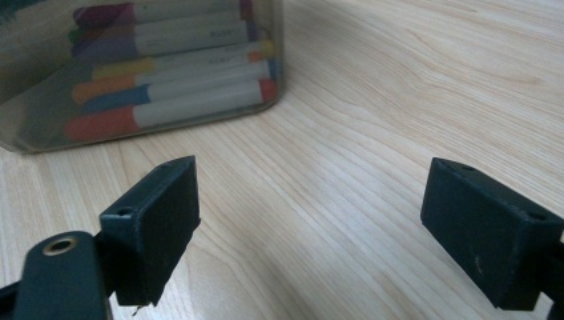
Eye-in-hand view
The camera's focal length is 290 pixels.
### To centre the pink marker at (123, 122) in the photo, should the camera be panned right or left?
Left

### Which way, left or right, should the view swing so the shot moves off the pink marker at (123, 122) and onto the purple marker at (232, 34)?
Right

